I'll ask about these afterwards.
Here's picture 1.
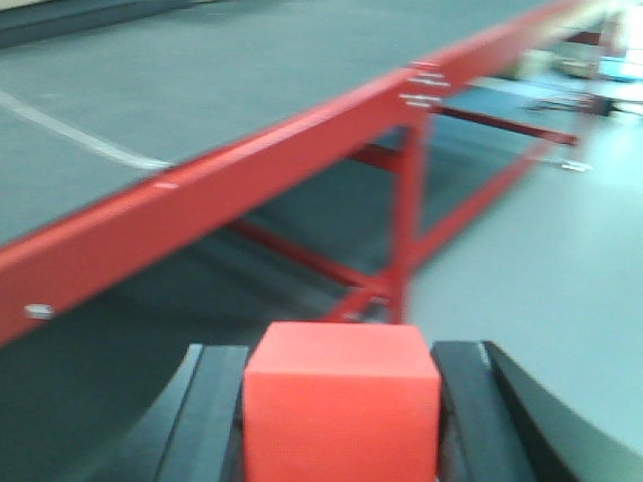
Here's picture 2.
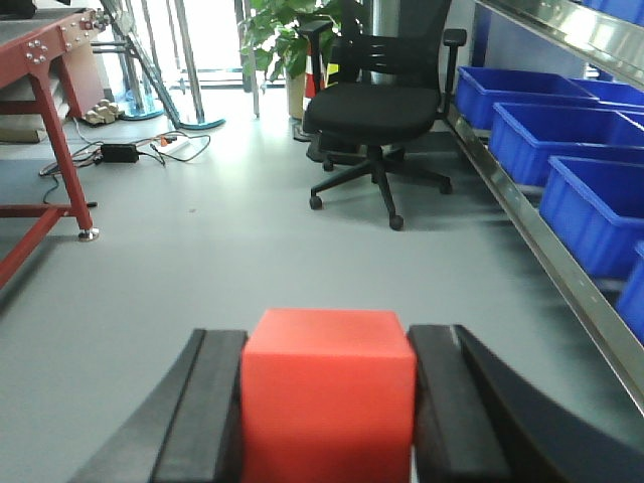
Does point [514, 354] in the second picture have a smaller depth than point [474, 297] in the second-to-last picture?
Yes
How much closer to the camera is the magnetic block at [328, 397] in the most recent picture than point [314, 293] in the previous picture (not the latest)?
1.67 m
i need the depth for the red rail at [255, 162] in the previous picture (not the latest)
0.83 m
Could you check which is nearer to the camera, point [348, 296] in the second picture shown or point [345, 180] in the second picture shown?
Point [348, 296] in the second picture shown
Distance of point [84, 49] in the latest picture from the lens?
2.01 m
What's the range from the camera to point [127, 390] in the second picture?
1.38 m
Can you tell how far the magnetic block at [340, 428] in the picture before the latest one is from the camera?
0.10 m
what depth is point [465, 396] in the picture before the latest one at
0.10 m
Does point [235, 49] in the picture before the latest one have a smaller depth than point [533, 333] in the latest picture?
Yes
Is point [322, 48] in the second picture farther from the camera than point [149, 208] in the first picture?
Yes
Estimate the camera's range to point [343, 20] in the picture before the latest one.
1.48 m
